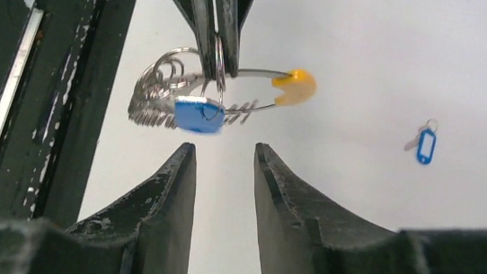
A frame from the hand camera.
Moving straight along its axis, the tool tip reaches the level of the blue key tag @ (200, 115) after 1.3cm.
